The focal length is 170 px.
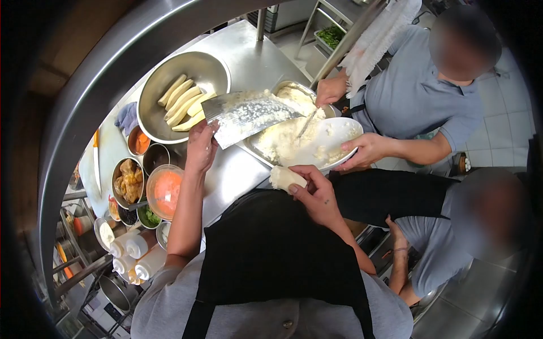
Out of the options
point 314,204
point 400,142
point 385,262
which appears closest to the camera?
point 314,204

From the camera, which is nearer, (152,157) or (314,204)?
(314,204)

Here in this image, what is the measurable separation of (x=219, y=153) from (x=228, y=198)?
170 millimetres

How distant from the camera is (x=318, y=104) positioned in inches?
20.23

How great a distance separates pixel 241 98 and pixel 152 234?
518 mm

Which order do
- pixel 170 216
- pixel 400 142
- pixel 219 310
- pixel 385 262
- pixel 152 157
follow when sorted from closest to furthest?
pixel 219 310 → pixel 400 142 → pixel 170 216 → pixel 152 157 → pixel 385 262

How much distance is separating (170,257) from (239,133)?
0.325 m

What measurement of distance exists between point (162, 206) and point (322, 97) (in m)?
0.579

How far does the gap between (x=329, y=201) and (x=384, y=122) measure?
0.484 meters

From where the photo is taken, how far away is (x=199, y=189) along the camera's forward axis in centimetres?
37.0

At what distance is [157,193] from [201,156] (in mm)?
214

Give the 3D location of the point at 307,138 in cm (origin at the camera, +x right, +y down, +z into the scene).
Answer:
(10.7, -13.3, 56.2)

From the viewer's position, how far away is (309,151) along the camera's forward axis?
1.737 feet

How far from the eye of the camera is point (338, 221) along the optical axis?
0.335 m

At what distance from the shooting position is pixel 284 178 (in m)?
0.323

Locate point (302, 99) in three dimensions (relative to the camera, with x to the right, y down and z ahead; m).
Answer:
(0.104, -0.300, 0.606)

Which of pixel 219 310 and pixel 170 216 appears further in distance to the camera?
pixel 170 216

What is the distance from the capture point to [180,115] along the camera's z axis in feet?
1.747

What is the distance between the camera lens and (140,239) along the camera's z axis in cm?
40.0

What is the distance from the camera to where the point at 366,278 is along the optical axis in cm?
21.0

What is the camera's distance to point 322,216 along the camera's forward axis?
32.4 cm

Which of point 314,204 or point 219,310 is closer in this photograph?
point 219,310

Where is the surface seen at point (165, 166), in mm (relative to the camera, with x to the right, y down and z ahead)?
(-305, -33, 412)
